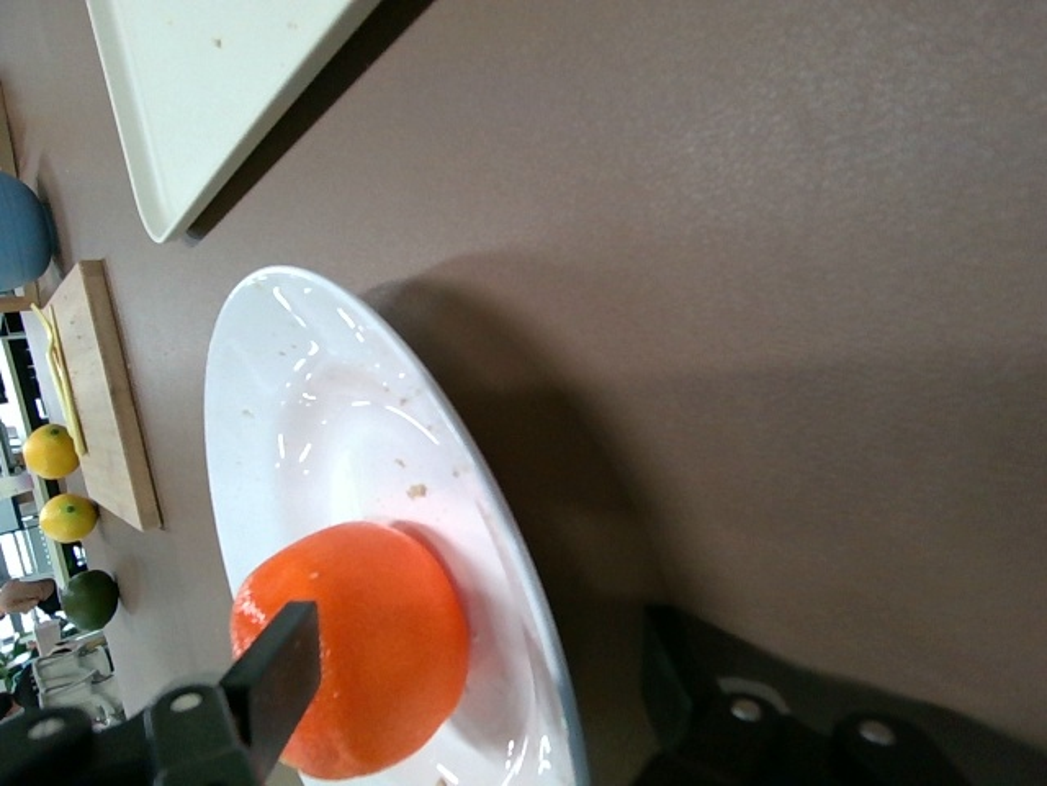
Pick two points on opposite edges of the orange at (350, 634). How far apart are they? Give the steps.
Real size: about 6.9 cm
Endpoints: (305, 539), (409, 756)
Size in the image = sqrt((409 - 305)^2 + (756 - 539)^2) = 241 px
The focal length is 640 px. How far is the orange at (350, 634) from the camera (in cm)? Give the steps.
Depth = focal length * real size / size in the image = 640 * 6.9 / 241 = 18.3 cm
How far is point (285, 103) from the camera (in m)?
0.214
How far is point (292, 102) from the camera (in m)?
0.213
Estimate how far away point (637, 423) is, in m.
0.141
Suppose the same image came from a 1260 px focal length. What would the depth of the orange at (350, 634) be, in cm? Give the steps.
Depth = focal length * real size / size in the image = 1260 * 6.9 / 241 = 36.1 cm
